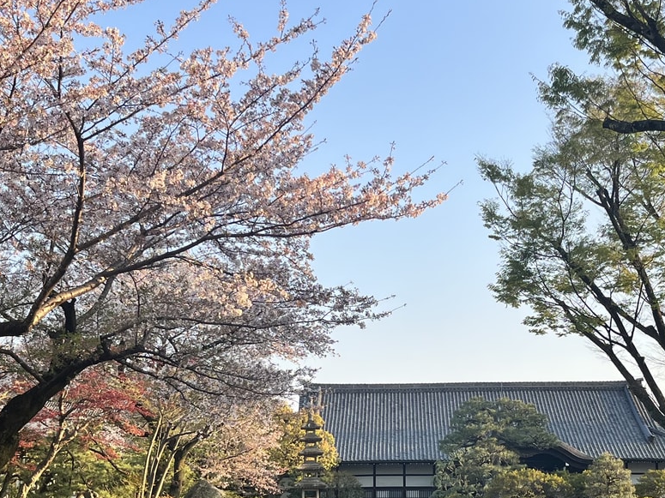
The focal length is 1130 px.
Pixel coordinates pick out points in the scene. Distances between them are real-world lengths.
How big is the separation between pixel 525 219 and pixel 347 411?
98.8 feet

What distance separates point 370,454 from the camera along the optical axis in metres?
47.2

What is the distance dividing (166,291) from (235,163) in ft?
8.13

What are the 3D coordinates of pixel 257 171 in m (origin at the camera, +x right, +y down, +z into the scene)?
(-0.82, -0.84, 12.62)

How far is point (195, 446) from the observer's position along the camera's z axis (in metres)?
24.5

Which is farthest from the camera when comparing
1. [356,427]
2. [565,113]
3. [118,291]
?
[356,427]

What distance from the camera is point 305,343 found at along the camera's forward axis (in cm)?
1486

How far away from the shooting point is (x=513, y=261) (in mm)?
24678

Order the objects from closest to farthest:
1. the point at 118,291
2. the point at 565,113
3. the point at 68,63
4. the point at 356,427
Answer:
the point at 68,63
the point at 118,291
the point at 565,113
the point at 356,427

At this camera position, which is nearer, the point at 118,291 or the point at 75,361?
the point at 75,361

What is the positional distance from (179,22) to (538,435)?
33.7 meters

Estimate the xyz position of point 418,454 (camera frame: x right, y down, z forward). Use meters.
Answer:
(3.63, 8.72, 47.06)

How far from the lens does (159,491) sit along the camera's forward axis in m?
21.9

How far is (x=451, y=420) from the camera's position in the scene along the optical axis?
46.3m

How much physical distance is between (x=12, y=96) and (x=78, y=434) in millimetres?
7497

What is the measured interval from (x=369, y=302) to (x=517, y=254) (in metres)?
10.9

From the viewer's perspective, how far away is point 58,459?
64.9 feet

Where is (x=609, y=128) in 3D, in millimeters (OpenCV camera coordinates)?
(3052, -1322, 12398)

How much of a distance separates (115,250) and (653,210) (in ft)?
48.0

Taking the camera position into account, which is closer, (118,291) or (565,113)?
(118,291)

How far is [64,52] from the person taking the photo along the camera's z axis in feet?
37.5

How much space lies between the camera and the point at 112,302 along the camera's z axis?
17241 millimetres
